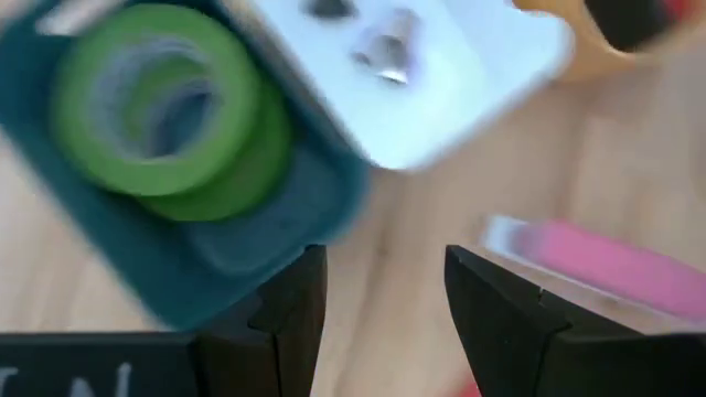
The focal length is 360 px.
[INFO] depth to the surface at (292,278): 8.1 centimetres.
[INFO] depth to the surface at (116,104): 23.4 centimetres.
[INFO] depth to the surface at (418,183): 27.9 centimetres.
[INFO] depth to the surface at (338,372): 27.2 centimetres.
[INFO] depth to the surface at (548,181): 28.5 centimetres.
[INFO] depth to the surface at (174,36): 21.9 centimetres.
